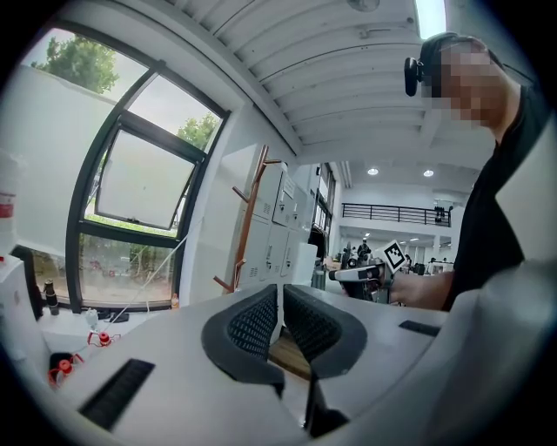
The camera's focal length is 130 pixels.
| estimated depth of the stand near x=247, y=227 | 0.583 m |
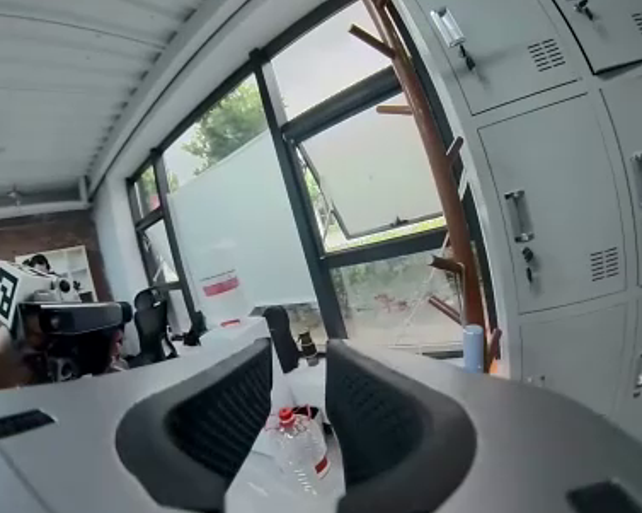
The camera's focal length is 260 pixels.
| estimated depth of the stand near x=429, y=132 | 0.386 m |
